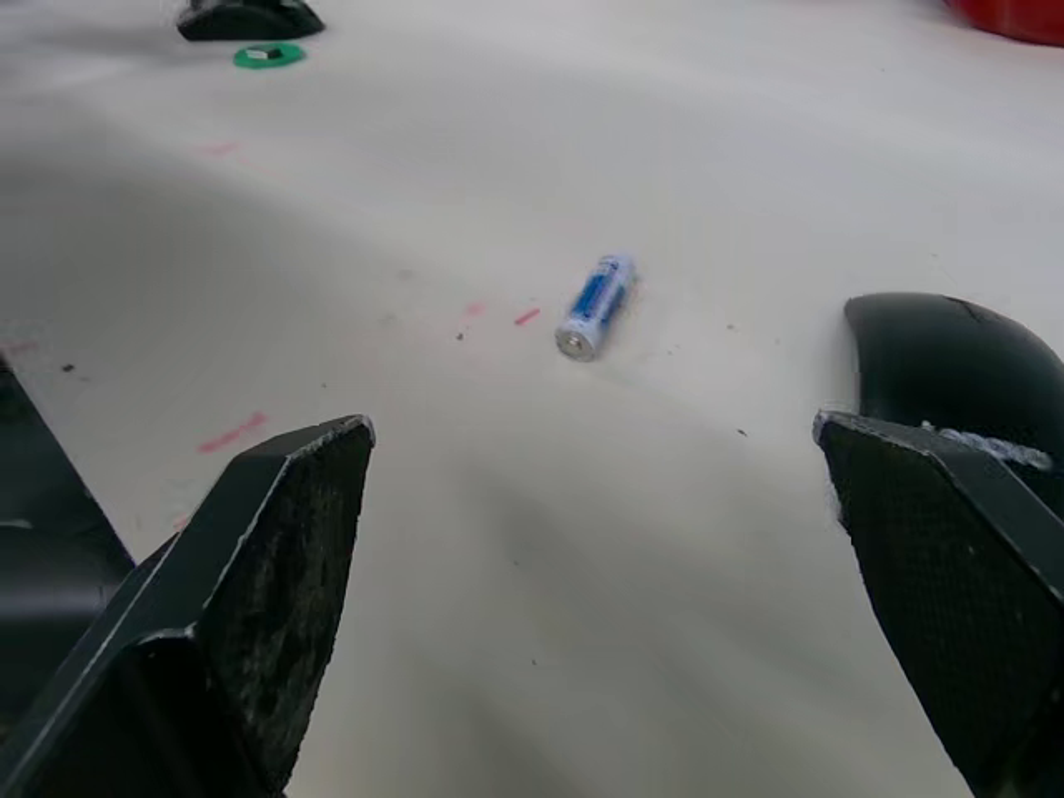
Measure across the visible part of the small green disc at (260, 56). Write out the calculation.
Real size ≈ 4.9 cm
Endpoints: (233, 60), (304, 51)
Size in the image = √((304 - 233)² + (60 - 51)²) = 72 px
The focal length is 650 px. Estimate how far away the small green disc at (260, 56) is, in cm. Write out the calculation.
Distance = focal length · real size / size in the image = 650 · 4.9 / 72 = 44.2 cm
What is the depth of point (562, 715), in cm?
11.9
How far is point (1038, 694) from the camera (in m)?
0.057
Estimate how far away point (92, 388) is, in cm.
20.1
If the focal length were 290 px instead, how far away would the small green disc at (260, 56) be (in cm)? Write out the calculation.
Distance = focal length · real size / size in the image = 290 · 4.9 / 72 = 19.7 cm
